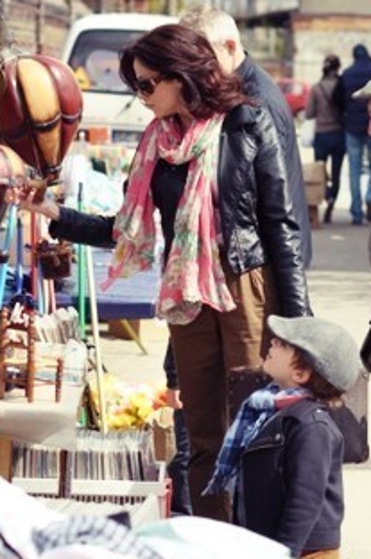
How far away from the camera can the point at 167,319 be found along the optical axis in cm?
1059

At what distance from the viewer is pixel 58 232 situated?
10.9 meters

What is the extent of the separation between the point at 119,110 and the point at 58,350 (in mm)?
18616

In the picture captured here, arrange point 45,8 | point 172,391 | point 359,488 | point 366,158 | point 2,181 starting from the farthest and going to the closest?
point 45,8, point 366,158, point 359,488, point 172,391, point 2,181

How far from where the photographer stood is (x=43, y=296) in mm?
12703

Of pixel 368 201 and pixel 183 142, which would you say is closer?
pixel 183 142

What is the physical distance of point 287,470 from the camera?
8.49 m

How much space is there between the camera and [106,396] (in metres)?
13.0

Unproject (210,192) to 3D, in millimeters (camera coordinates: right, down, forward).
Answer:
(87, -301, 10405)

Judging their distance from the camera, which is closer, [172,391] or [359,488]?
[172,391]

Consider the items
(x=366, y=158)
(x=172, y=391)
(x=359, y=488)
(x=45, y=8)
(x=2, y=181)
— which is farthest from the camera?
(x=45, y=8)

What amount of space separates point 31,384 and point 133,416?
2987 mm

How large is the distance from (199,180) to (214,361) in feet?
2.76

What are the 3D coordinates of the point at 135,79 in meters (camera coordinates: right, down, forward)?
(-0.17, -0.68, 10.28)

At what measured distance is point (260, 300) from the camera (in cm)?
1065

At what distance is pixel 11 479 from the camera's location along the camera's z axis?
1057 cm

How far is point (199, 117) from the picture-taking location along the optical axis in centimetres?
1041

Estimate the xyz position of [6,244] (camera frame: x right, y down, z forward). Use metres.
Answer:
(-0.75, -0.15, 12.61)

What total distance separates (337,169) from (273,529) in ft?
95.3

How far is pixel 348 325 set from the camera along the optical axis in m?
22.4

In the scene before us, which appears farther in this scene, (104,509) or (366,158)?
(366,158)

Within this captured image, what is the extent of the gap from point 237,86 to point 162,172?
1.47ft

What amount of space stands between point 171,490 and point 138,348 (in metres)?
8.91
